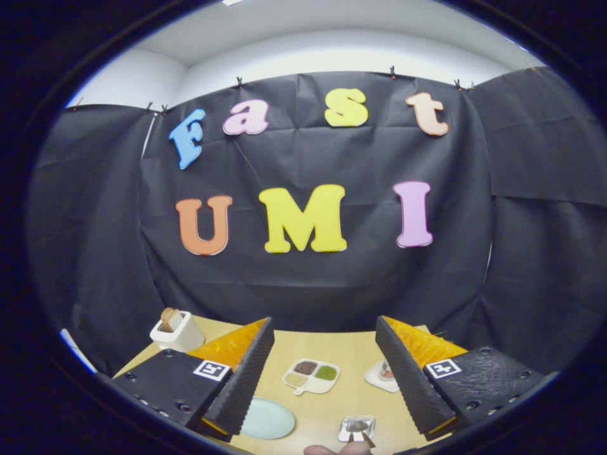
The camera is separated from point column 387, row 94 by 73 centimeters.
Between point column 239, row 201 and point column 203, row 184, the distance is 23 centimeters.
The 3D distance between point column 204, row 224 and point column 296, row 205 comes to 47 centimeters.
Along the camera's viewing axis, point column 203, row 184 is 90 centimeters out.
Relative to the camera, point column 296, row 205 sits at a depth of 85 centimeters.
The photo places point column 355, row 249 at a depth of 82 centimeters.
